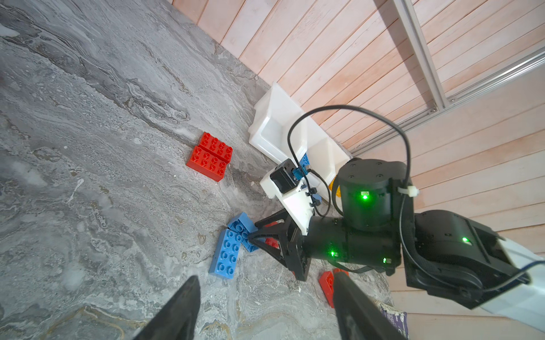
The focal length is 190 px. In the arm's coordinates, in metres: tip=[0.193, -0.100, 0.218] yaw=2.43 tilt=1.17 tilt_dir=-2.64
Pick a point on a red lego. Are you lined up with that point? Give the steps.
Red lego: at (209, 161)
Going straight down, the gripper lands at: (150, 300)
Gap right in the picture ≈ 0.031 m
Gap up in the picture ≈ 0.197 m
Picture right, in the arm's axes = (cos(yaw), sin(yaw)) = (cos(2.43), sin(2.43)) = (-0.757, 0.653)
Picture up, in the arm's axes = (-sin(yaw), cos(yaw)) = (-0.653, -0.757)
Move = gap right × picture right + gap up × picture up = 0.031 × (-0.757, 0.653) + 0.197 × (-0.653, -0.757) = (-0.152, -0.129) m
New position = tip + move = (0.193, -0.100) + (-0.152, -0.129) = (0.041, -0.229) m
Distance to move = √((-0.152)² + (-0.129)²) = 0.199 m
Lined up (within 0.02 m)? 0.199 ≥ 0.02, so no
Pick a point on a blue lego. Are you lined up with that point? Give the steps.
Blue lego: at (241, 224)
Going straight down, the gripper lands at: (150, 300)
Gap right in the picture ≈ 0.103 m
Gap up in the picture ≈ 0.104 m
Picture right, in the arm's axes = (cos(yaw), sin(yaw)) = (cos(2.43), sin(2.43)) = (-0.757, 0.653)
Picture up, in the arm's axes = (-sin(yaw), cos(yaw)) = (-0.653, -0.757)
Move = gap right × picture right + gap up × picture up = 0.103 × (-0.757, 0.653) + 0.104 × (-0.653, -0.757) = (-0.146, -0.011) m
New position = tip + move = (0.193, -0.100) + (-0.146, -0.011) = (0.047, -0.111) m
Distance to move = √((-0.146)² + (-0.011)²) = 0.146 m
Lined up (within 0.02 m)? 0.146 ≥ 0.02, so no
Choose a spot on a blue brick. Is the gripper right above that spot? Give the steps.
Blue brick: at (226, 255)
Going straight down, the gripper lands at: (150, 300)
Gap right in the picture ≈ 0.084 m
Gap up in the picture ≈ 0.056 m
Picture right, in the arm's axes = (cos(yaw), sin(yaw)) = (cos(2.43), sin(2.43)) = (-0.757, 0.653)
Picture up, in the arm's axes = (-sin(yaw), cos(yaw)) = (-0.653, -0.757)
Move = gap right × picture right + gap up × picture up = 0.084 × (-0.757, 0.653) + 0.056 × (-0.653, -0.757) = (-0.100, 0.012) m
New position = tip + move = (0.193, -0.100) + (-0.100, 0.012) = (0.093, -0.088) m
Distance to move = √((-0.100)² + 0.012²) = 0.101 m
Lined up (within 0.02 m)? 0.101 ≥ 0.02, so no
